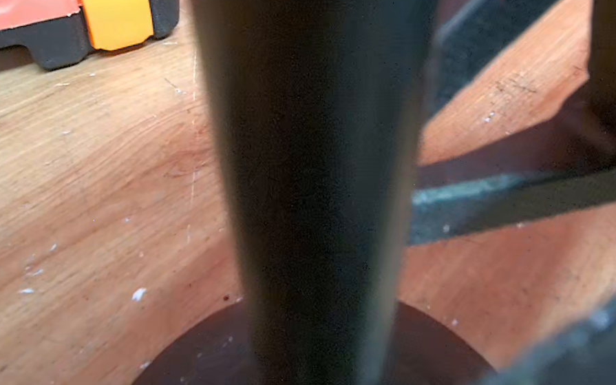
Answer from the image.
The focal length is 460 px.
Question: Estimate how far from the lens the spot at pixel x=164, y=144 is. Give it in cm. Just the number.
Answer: 21.6

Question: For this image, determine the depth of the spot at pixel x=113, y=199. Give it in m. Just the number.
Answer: 0.190

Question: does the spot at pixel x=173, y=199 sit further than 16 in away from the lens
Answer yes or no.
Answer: no

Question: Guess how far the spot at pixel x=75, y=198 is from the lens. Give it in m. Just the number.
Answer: 0.190

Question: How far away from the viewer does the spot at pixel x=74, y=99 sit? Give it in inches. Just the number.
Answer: 9.4

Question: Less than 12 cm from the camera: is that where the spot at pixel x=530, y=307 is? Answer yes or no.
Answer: no

